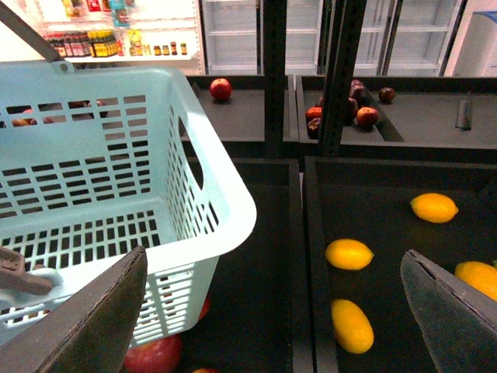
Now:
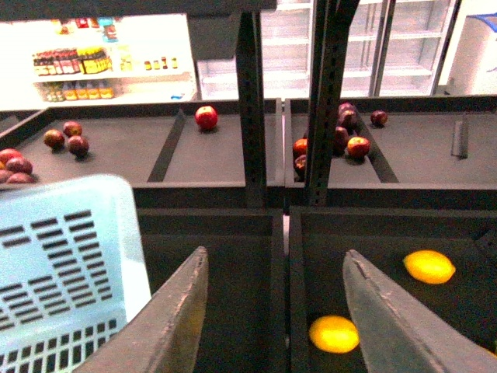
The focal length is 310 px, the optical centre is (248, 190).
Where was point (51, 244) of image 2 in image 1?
[109, 124]
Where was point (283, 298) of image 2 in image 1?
[298, 226]
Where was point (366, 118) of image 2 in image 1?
[375, 96]
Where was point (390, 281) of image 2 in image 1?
on the gripper
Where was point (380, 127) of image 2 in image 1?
[388, 103]
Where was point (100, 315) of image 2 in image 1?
[139, 205]
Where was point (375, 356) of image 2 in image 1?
on the gripper
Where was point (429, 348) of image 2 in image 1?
on the gripper
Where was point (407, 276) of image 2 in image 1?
[412, 217]
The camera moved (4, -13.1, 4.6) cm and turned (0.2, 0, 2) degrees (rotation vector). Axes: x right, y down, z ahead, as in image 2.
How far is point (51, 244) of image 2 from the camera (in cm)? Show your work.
Match in image 1: (109, 124)
Lens distortion: small
With the camera's turn undone = (109, 124) rotated by (-0.2, 0, -2) degrees = (107, 130)
Disparity in y = 130 - 244 = -114 px
Pixels from centre = 130 - 190 = -60 px
Depth = (focal length * move down - pixels from centre * move ahead) / disparity = (310 * (-13.1) - (-60) * 4.6) / (-114) = (-4061 - (-276)) / (-114) = -3785 / (-114) = 33.2 cm
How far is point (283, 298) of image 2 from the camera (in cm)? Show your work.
Match in image 1: (298, 226)
Lens distortion: small
With the camera's turn undone = (298, 226) rotated by (-0.2, 0, -2) degrees = (299, 225)
Disparity in y = 225 - 298 = -73 px
Pixels from centre = 225 - 190 = 35 px
Depth = (focal length * move down - pixels from centre * move ahead) / disparity = (310 * (-13.1) - 35 * 4.6) / (-73) = (-4061 - 161) / (-73) = -4222 / (-73) = 57.8 cm
